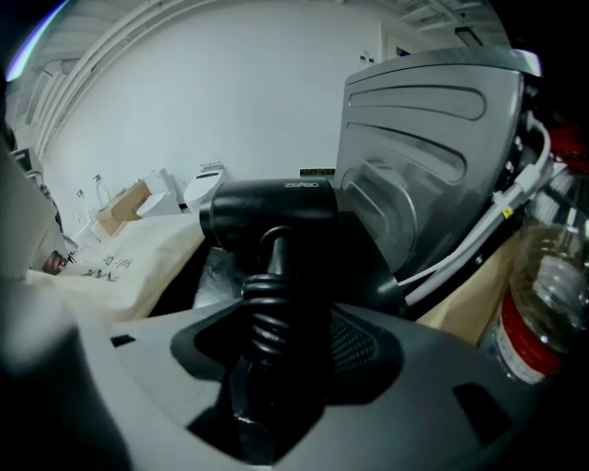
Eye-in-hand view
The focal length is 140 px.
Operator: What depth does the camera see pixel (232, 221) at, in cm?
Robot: The depth is 10.7 centimetres.
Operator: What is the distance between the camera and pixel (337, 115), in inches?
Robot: About 48.3 inches from the camera.
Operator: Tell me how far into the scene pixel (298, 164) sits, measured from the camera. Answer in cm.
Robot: Pixel (298, 164) sits about 165.1 centimetres away.
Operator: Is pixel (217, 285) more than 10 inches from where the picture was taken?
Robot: No.
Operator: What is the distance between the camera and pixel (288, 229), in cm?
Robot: It's about 10.3 centimetres away.
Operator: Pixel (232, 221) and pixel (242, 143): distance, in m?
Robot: It's about 1.766 metres.
